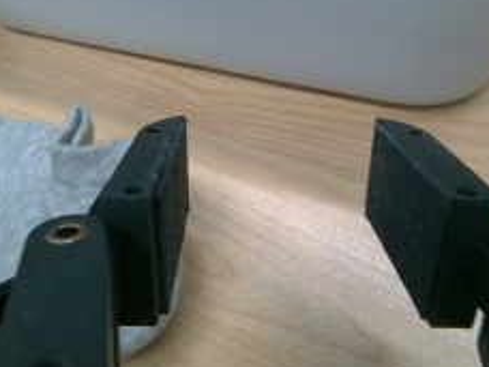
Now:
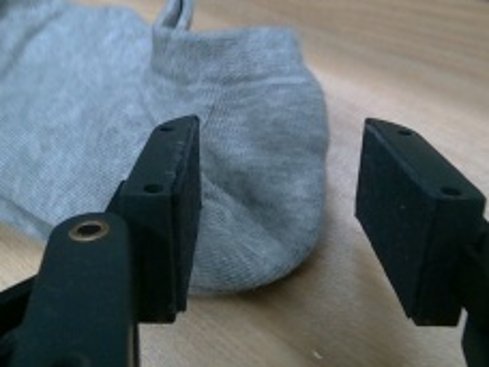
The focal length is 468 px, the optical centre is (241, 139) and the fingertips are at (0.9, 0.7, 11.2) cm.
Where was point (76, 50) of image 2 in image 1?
[1, 162]
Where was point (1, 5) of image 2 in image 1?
out of view
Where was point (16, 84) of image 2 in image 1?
out of view
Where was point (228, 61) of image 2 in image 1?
[103, 168]
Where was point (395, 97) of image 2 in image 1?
[260, 186]
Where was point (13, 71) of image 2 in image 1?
out of view
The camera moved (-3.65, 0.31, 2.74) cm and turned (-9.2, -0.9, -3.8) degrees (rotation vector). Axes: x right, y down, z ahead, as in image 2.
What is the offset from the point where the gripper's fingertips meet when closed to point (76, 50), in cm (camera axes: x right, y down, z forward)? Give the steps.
Same point in image 1: (1, 162)
Lens distortion: small
Corrected for the turn = (1, 162) rotated by (9.2, 0.9, 3.8) degrees = (10, 71)
Parallax in x = 10 - 76 = -66 px
Pixels from centre = 10 - 241 = -231 px
Depth = (focal length * move right - pixels from centre * move ahead) / parallax = (468 * (-3.65) - (-231) * 2.74) / (-66) = (-1708.2 - (-632.94)) / (-66) = -1075.26 / (-66) = 16.3 cm
Right of the camera = (x - centre x) * depth / focal length = (76 - 241) * 16.3 / 468 = -5.7 cm
Down from the camera = (y - centre y) * depth / focal length = (50 - 139) * 16.3 / 468 = -3.1 cm
Offset = (right, down, depth) - fingertips = (-5.7, -3.1, 16.3) - (0.9, 0.7, 11.2) = (-6.6, -3.8, 5.1) cm
Would closing now pinch that exact spot? no
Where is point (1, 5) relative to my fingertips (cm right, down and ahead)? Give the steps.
Same point in image 1: out of view, so can't triangulate
Depth ≈ 18.1 cm
Right of the camera = (x - centre x) * depth / focal length = (1 - 241) * 18.1 / 468 = -9.3 cm
Down from the camera = (y - centre y) * depth / focal length = (5 - 139) * 18.1 / 468 = -5.2 cm
Offset = (right, down, depth) - fingertips = (-9.3, -5.2, 18.1) - (0.9, 0.7, 11.2) = (-10.2, -5.9, 6.9) cm
Would closing now pinch that exact spot? no
